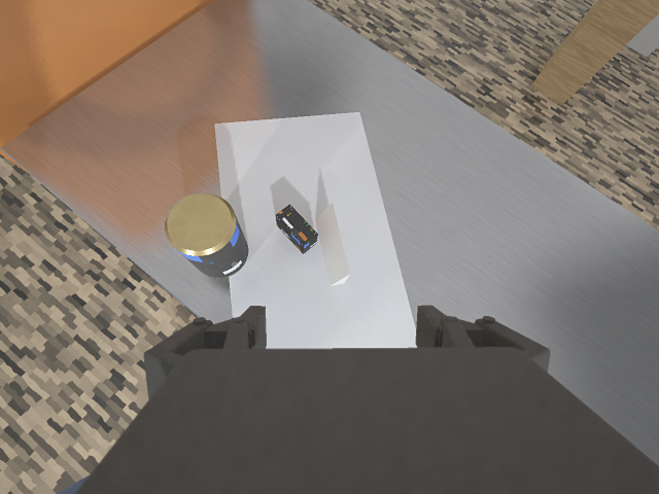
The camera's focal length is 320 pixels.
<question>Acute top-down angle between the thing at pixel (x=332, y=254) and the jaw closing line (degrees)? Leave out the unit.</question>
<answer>78</answer>
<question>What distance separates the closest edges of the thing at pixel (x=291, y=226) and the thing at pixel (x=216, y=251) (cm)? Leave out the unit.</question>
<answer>5</answer>
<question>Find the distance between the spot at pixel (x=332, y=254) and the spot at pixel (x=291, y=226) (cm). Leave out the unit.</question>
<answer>7</answer>
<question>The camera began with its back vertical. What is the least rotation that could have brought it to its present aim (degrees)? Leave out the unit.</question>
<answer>70</answer>
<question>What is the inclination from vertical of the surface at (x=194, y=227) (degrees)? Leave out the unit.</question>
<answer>90</answer>
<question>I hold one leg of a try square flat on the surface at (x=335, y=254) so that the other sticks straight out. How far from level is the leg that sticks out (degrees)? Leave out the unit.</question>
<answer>21</answer>
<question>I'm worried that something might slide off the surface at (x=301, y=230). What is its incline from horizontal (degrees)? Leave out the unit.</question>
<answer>0</answer>
